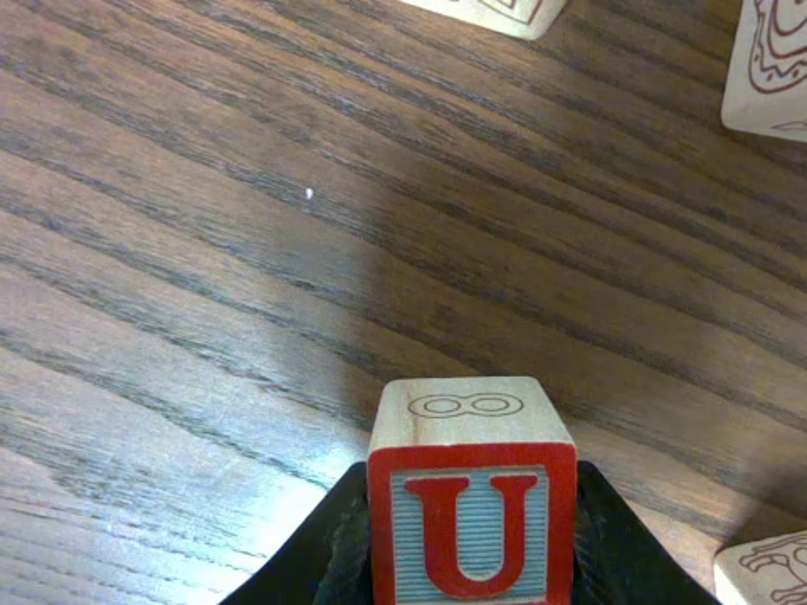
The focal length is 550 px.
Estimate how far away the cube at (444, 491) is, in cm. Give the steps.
True size ≈ 2.9 cm
Opposite edges: (368, 492), (575, 490)
Apparent size = sqrt((575 - 368)^2 + (492 - 490)^2) = 207 px
Depth = focal length * true size / apparent size = 550 * 2.9 / 207 = 7.7 cm
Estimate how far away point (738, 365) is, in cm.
11.0
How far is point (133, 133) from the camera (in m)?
0.095
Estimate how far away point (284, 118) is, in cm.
9.6
